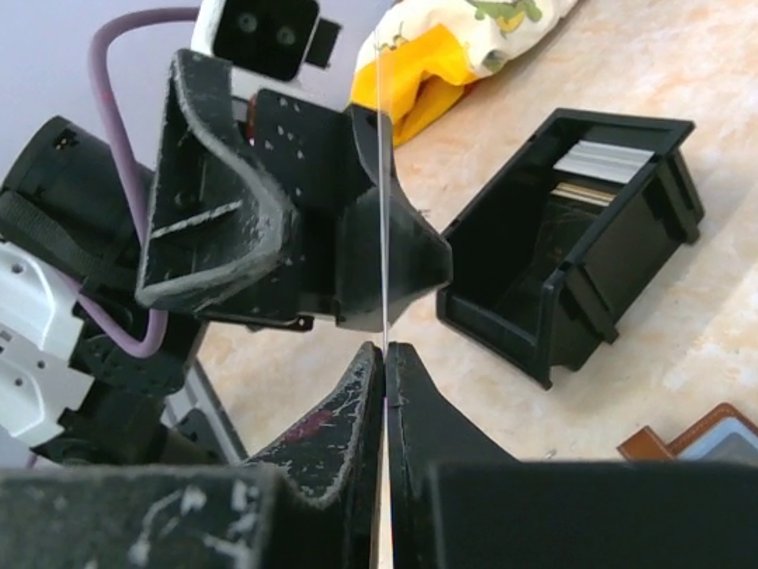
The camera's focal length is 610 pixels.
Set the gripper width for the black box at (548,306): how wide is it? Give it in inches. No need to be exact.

Around 5 in.

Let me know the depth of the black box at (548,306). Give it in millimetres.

Around 351 mm.

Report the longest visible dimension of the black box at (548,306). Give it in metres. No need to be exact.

Around 0.19 m.

